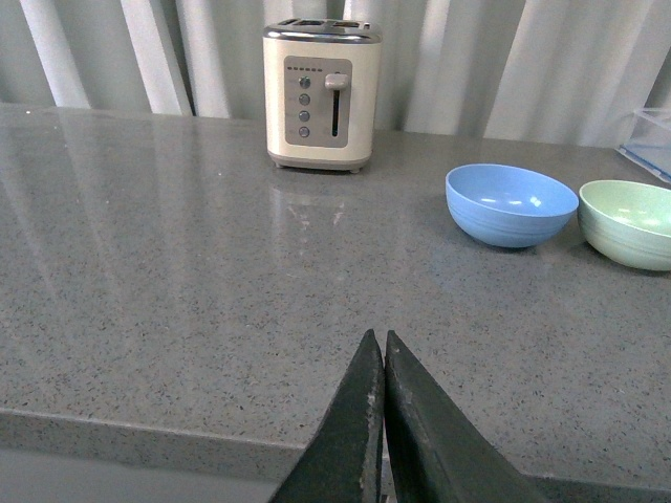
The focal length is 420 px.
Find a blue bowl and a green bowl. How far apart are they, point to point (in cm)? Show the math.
Blue bowl: pixel (495, 212), depth: about 38.9 cm
Green bowl: pixel (642, 210), depth: about 46.5 cm
Difference in the image plane: about 19.6 cm
Depth difference = 46.5 - 38.9 = 7.6 cm
Total distance = sqrt(difference in the image plane^2 + depth difference^2) = sqrt(19.6^2 + 7.6^2) = 21.0 cm
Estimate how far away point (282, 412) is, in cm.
26.0
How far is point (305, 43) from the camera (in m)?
0.51
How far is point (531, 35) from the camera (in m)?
0.68
